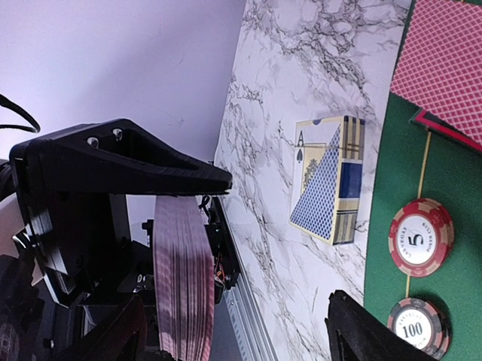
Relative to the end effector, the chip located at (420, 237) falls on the right.
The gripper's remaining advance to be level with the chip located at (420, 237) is 2.2 centimetres.
